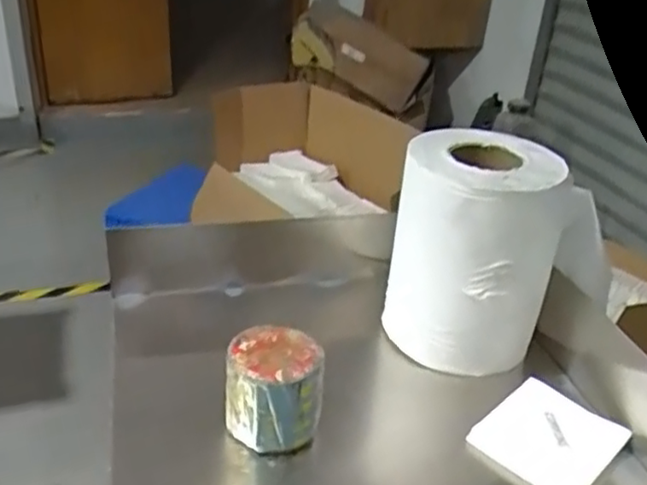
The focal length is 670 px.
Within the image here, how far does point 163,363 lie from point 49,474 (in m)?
1.05

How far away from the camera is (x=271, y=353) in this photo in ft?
2.02

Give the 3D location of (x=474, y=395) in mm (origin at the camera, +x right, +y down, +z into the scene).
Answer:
(173, 176, 768)

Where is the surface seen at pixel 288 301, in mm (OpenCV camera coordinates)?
(-47, 81, 910)

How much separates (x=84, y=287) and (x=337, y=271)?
173.6 cm

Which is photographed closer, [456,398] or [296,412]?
[296,412]

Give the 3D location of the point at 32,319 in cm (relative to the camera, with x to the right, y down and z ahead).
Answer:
(-102.6, 27.2, 235.3)

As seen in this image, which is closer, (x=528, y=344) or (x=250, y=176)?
(x=528, y=344)

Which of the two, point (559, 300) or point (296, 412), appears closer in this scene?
point (296, 412)

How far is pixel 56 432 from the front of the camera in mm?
1749

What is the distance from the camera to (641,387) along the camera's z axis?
2.424 feet

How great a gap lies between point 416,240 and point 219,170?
1627 mm

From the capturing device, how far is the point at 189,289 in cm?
84.5

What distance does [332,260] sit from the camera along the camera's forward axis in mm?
879

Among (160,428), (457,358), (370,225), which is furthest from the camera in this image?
(160,428)

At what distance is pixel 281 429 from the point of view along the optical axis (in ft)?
2.00

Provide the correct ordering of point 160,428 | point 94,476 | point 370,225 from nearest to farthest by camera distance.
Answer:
1. point 370,225
2. point 160,428
3. point 94,476

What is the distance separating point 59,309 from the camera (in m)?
2.40

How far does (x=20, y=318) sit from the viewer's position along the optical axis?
2.34 m

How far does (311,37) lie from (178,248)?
1976mm

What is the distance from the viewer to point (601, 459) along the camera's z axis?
642 mm

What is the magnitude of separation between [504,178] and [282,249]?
308 millimetres

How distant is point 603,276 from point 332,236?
0.32 meters
